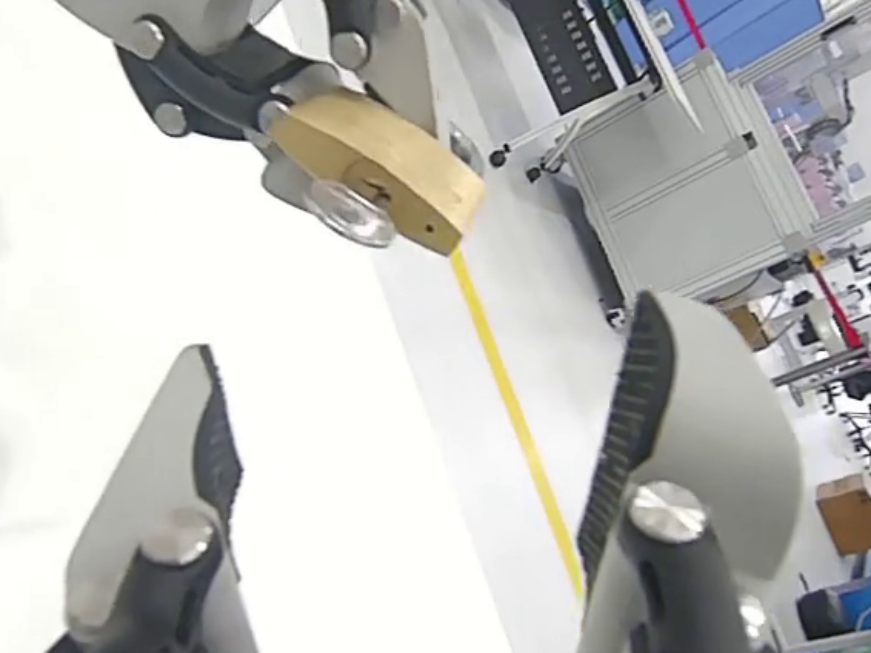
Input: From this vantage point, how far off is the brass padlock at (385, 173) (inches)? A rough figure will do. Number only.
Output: 7
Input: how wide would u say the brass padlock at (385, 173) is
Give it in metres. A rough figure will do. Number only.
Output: 0.02
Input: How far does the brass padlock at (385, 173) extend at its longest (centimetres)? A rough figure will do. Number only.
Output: 5
